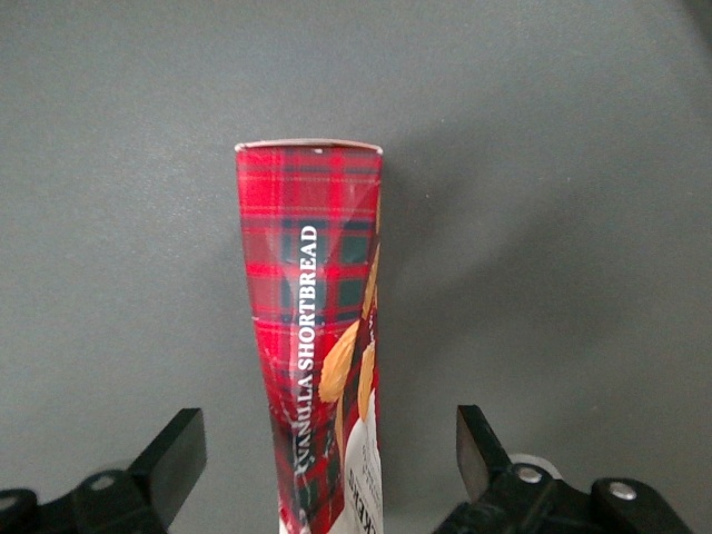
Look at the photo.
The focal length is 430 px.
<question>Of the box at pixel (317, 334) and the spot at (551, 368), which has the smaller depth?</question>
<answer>Going with the box at pixel (317, 334).</answer>
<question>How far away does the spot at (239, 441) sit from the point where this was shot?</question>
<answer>Depth: 248 mm.</answer>
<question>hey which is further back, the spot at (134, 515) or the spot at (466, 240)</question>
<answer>The farther one is the spot at (466, 240).</answer>
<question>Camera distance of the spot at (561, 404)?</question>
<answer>About 248 mm.</answer>
